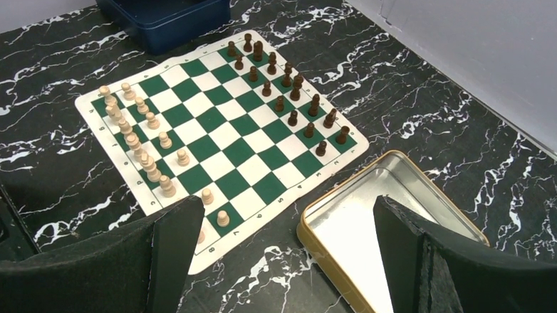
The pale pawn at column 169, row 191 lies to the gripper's left.
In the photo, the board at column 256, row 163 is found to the left of the gripper.
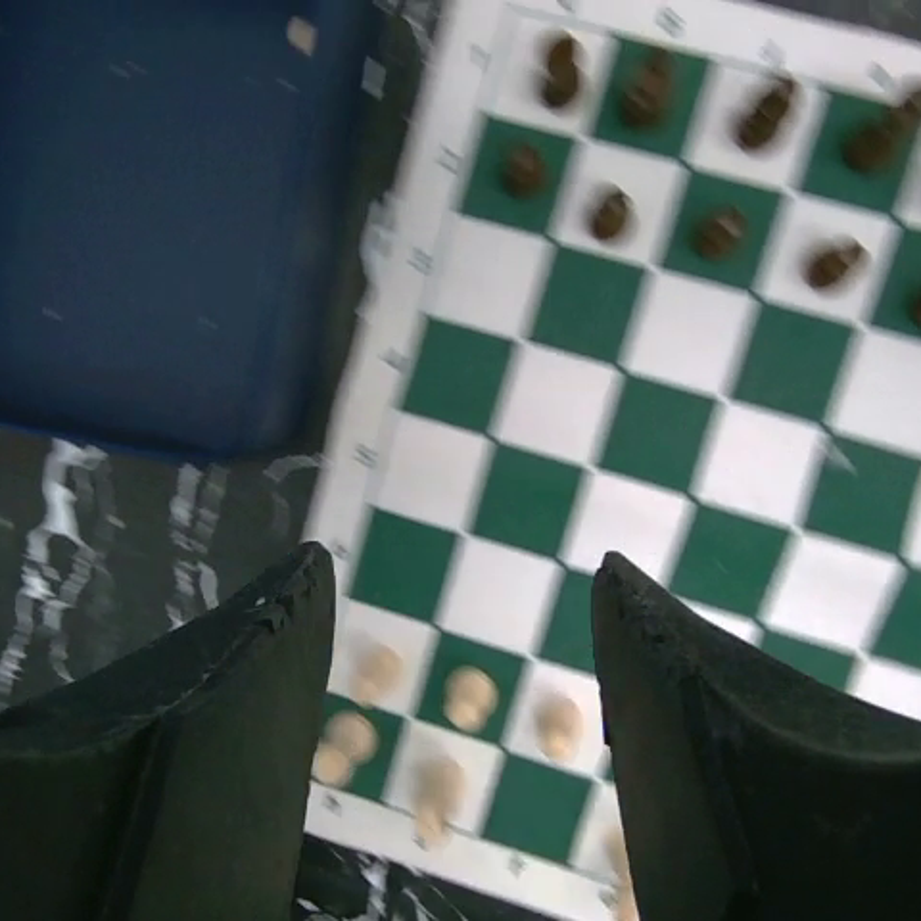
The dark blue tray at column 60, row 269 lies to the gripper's left.
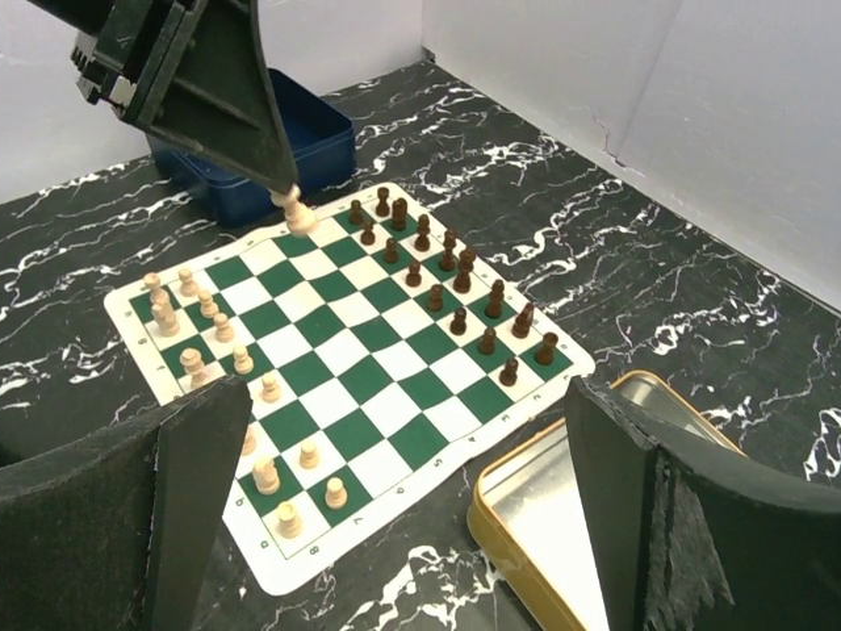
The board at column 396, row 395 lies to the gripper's left.
